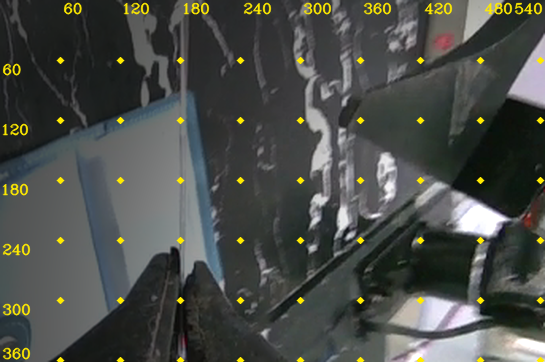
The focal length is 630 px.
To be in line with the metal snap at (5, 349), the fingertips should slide 5.9 cm to the left.
